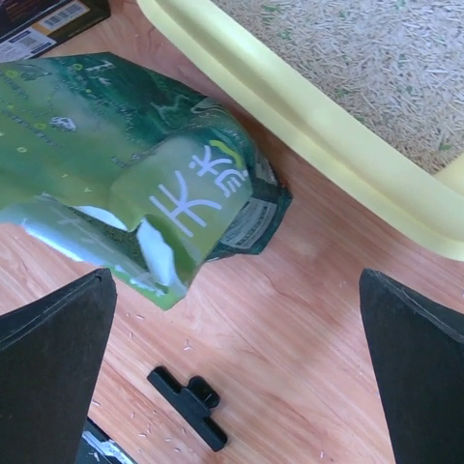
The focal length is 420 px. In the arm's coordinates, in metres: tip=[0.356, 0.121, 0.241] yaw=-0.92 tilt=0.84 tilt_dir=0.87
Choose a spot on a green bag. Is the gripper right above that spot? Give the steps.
Green bag: at (71, 145)
Going straight down, the gripper lands at: (293, 233)
Error right in the picture ≈ -0.097 m
Error up in the picture ≈ 0.059 m
Picture right, in the arm's axes = (cos(yaw), sin(yaw)) = (cos(-0.92), sin(-0.92)) = (0.606, -0.796)
Picture up, in the arm's axes = (-sin(yaw), cos(yaw)) = (0.796, 0.606)
Move = error right × picture right + error up × picture up = -0.097 × (0.606, -0.796) + 0.059 × (0.796, 0.606) = (-0.012, 0.113) m
Target = tip + move = (0.356, 0.121) + (-0.012, 0.113) = (0.344, 0.234) m
Distance to move = √((-0.012)² + 0.113²) = 0.114 m
Lined up (within 0.02 m)? 0.114 ≥ 0.02, so no
